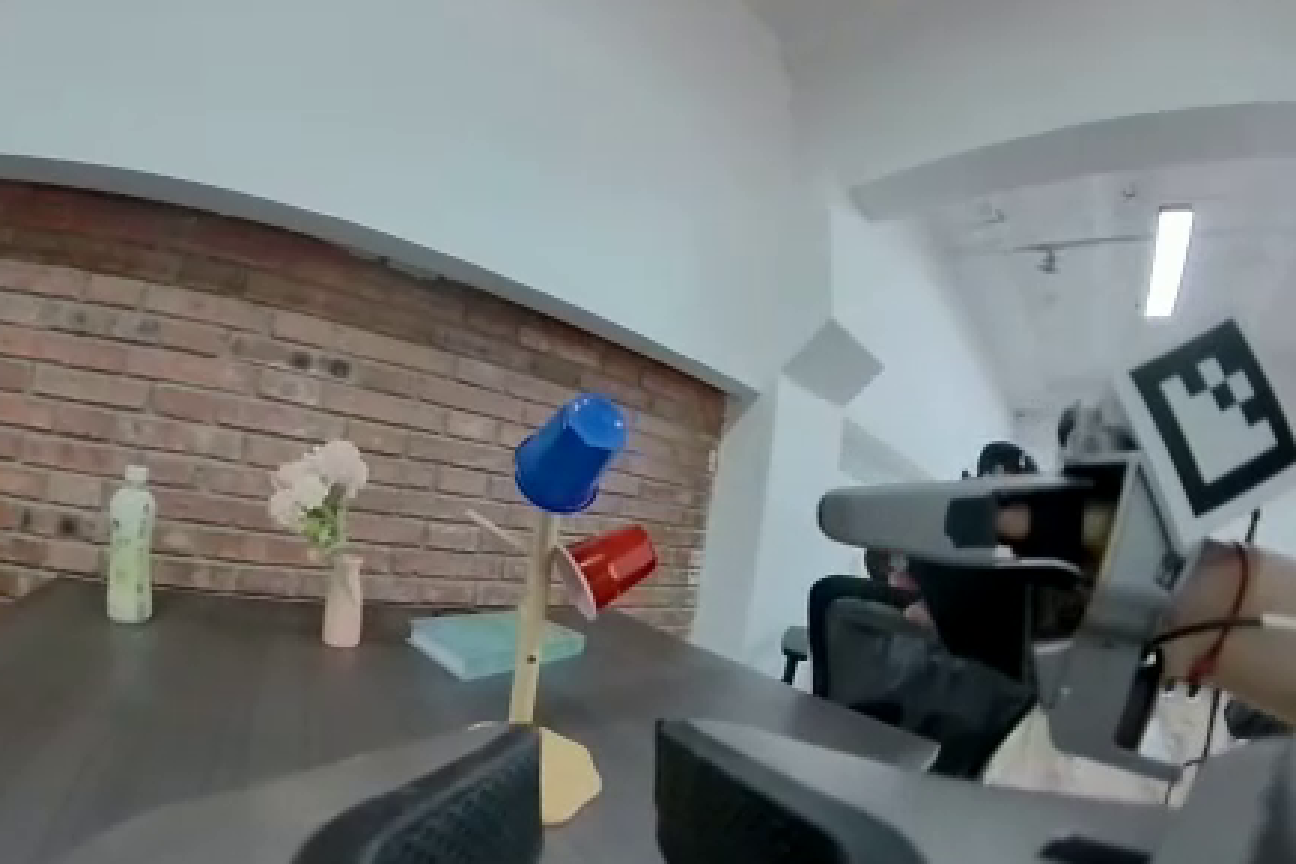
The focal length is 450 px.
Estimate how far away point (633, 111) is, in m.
0.941
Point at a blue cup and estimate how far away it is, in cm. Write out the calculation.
Location: (564, 460)
Endpoints: (529, 499), (618, 411)
Apparent span = √((618 - 529)² + (499 - 411)²) = 125 px
True span ≈ 9.2 cm
Distance from the camera = focal length × true span / apparent span = 450 × 9.2 / 125 = 33.1 cm
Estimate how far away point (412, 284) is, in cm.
84.1
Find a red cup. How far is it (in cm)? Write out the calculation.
Location: (603, 567)
Endpoints: (565, 589), (650, 546)
Apparent span = √((650 - 565)² + (589 - 546)²) = 95 px
True span ≈ 8.5 cm
Distance from the camera = focal length × true span / apparent span = 450 × 8.5 / 95 = 40.3 cm
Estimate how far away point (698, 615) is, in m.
1.339
